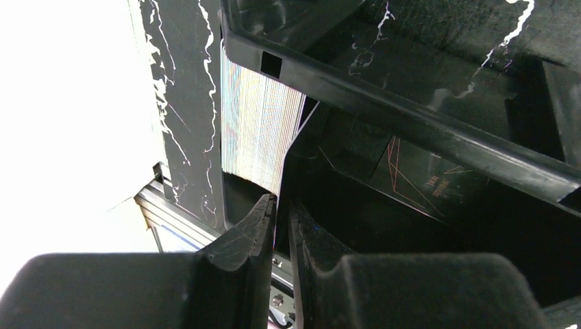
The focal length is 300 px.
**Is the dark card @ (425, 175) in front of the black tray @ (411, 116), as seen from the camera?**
No

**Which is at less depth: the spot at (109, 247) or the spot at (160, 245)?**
spot at (109, 247)

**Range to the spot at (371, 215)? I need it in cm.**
19.6

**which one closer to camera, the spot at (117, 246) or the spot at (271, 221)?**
spot at (271, 221)

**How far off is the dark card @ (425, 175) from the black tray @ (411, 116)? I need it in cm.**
11.0

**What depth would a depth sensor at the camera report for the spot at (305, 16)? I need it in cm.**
11.8

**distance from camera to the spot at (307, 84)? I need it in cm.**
9.3

